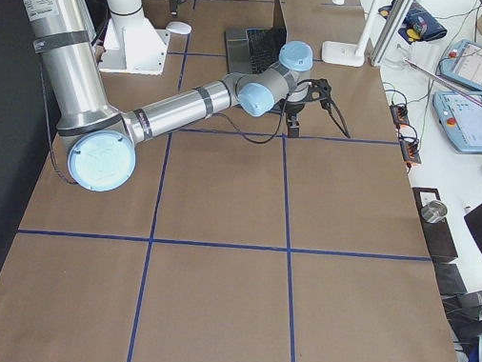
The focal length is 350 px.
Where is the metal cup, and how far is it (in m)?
(435, 211), 1.089 m
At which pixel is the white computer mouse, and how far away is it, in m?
(181, 28), 1.547 m
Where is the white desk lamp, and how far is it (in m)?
(334, 53), 1.451 m
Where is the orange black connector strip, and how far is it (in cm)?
(411, 149), 128.3 cm
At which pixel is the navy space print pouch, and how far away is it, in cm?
(416, 26), 171.9 cm
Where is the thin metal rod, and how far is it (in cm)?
(445, 81), 150.8 cm
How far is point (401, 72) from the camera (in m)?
1.567
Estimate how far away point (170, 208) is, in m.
1.085
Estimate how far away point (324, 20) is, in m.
1.625
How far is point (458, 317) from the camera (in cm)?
98.9
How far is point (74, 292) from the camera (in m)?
0.942
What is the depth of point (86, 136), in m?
0.606
